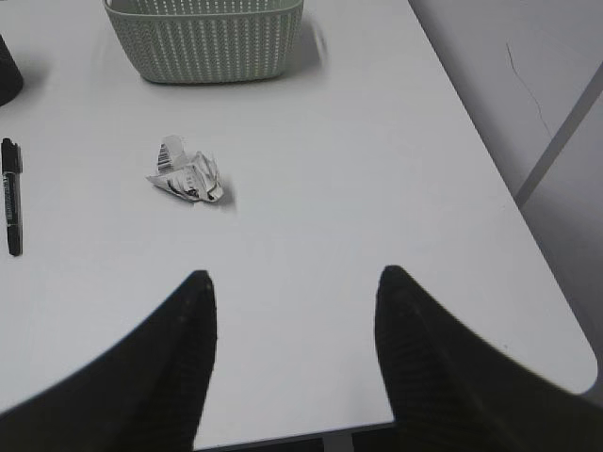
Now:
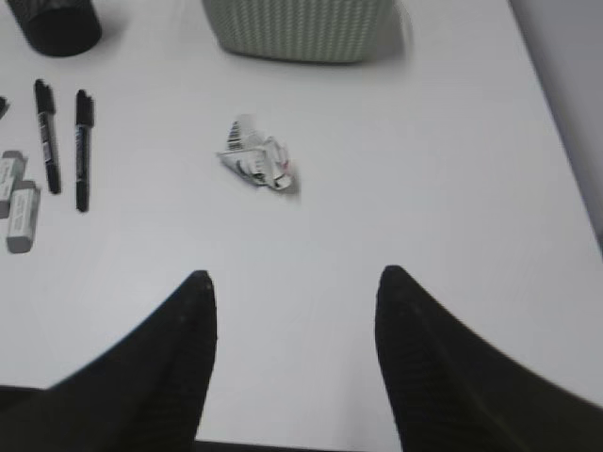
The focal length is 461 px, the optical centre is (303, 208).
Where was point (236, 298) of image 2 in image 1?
hidden
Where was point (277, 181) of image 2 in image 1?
[210, 193]
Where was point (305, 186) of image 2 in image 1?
[240, 195]
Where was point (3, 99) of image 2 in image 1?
out of view
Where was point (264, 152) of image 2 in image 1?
[193, 167]
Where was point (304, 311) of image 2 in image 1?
[252, 311]
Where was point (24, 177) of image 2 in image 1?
out of view
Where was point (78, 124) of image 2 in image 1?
[5, 171]
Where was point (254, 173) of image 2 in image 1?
[187, 190]
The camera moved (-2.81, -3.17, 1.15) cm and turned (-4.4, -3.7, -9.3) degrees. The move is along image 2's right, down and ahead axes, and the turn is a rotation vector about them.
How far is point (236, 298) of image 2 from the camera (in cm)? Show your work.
Same point in image 1: hidden, so can't triangulate
Estimated depth ~ 35.6 cm
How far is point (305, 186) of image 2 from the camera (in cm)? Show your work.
Same point in image 1: (240, 195)
Lens distortion: small
Without the rotation = (240, 195) rotated by (4.4, 3.7, 9.3) degrees = (275, 152)
Shift in y = 152 - 186 = -34 px
Pixels from centre = 152 - 208 = -56 px
Depth = (focal length * move down - pixels from centre * move ahead) / shift = (461 * (-3.17) - (-56) * 1.15) / (-34) = (-1461.37 - (-64.4)) / (-34) = -1396.97 / (-34) = 41.1 cm
